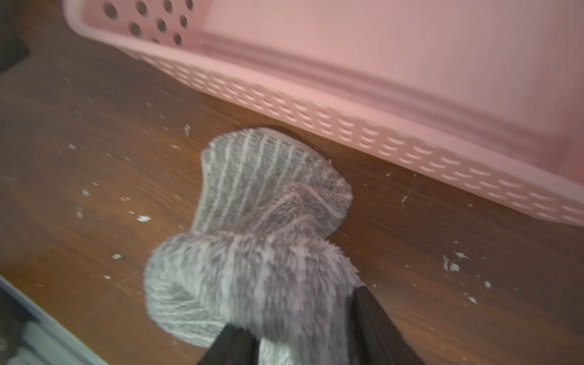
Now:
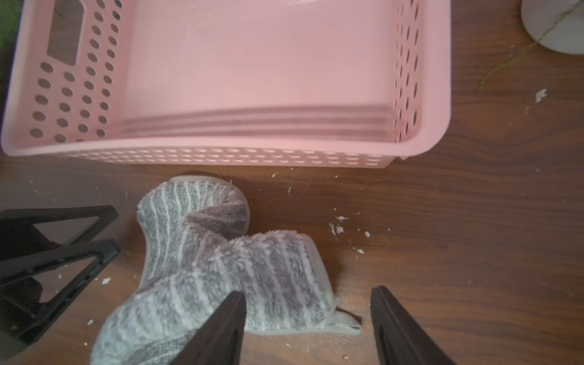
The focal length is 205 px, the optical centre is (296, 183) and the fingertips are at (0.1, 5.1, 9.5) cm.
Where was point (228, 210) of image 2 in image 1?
[337, 200]
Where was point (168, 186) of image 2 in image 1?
[255, 136]
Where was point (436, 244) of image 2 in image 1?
[570, 325]
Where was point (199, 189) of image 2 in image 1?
[292, 156]
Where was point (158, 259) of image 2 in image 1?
[215, 211]
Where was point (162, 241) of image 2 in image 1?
[223, 194]
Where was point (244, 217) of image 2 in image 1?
[345, 214]
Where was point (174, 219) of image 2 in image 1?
[246, 175]
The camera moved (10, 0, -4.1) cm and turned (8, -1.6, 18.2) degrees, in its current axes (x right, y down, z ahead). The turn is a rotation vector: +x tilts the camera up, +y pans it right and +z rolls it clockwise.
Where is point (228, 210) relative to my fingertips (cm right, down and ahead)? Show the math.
In image 1: (337, 200)
Lens distortion: small
With the camera's turn undone = (337, 200) rotated by (-8, 1.6, -18.2) degrees = (352, 214)
Shift in x = 352 - 228 = 124 px
Pixels from centre = 352 - 296 = 56 px
Depth = (focal length * move right - pixels from centre * move ahead) / shift = (205 * 10 - 56 * (-4.1)) / 124 = (2050 - (-229.6)) / 124 = 2279.6 / 124 = 18.4 cm
Right of the camera ~ -6.2 cm
Down from the camera ~ 2.2 cm
From the fingertips = (right, down, depth) - fingertips = (-6.2, 2.2, 18.4) - (0.1, 5.1, 9.5) = (-6.3, -2.9, 8.9) cm
Would closing now pinch that exact spot? no
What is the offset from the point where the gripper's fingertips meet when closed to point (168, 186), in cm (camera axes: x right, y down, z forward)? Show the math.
In image 1: (255, 136)
Lens distortion: small
With the camera's turn undone = (255, 136) rotated by (-8, 1.6, -18.2) degrees = (254, 179)
Shift in x = 254 - 168 = 86 px
Pixels from centre = 254 - 296 = -42 px
Depth = (focal length * move right - pixels from centre * move ahead) / shift = (205 * 10 - (-42) * (-4.1)) / 86 = (2050 - 172.2) / 86 = 1877.8 / 86 = 21.8 cm
Right of the camera = (x - centre x) * depth / focal length = (168 - 296) * 21.8 / 205 = -13.6 cm
Down from the camera = (y - centre y) * depth / focal length = (186 - 183) * 21.8 / 205 = 0.3 cm
From the fingertips = (right, down, depth) - fingertips = (-13.6, 0.3, 21.8) - (0.1, 5.1, 9.5) = (-13.7, -4.8, 12.3) cm
Would closing now pinch that exact spot? no
